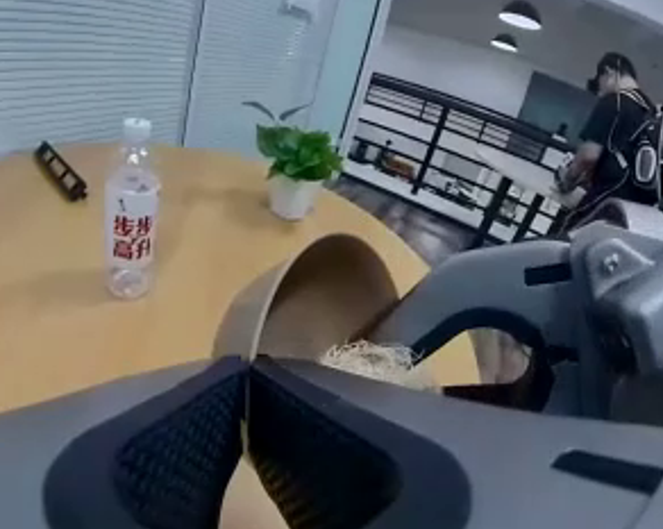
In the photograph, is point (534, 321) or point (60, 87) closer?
point (534, 321)

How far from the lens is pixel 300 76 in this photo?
169.6 cm

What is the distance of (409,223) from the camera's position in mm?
2902

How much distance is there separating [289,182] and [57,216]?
1.392ft

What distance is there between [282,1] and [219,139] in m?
0.70

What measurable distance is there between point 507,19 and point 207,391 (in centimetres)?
490.5

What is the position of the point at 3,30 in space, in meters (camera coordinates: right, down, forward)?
(-0.649, -0.454, 0.378)

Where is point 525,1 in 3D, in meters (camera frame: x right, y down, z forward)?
(2.459, -2.838, 3.170)

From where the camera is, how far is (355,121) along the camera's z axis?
113.84 inches

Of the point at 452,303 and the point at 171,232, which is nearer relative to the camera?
the point at 452,303

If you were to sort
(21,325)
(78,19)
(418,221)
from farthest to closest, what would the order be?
(418,221), (78,19), (21,325)

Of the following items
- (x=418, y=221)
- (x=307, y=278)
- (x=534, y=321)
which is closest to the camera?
(x=534, y=321)

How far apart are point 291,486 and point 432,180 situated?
11.547ft

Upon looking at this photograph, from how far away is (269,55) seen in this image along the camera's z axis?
4.332ft

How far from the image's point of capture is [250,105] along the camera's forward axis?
1360mm

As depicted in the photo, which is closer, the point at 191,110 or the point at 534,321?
the point at 534,321

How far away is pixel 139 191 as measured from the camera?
312 mm

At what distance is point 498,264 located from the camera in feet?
0.42

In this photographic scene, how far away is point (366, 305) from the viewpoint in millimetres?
176

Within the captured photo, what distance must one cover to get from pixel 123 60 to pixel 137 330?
0.78 m

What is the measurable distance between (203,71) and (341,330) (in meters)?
1.16

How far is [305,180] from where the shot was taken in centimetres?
62.0

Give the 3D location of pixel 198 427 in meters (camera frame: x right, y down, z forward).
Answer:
(-0.033, 0.045, 0.085)
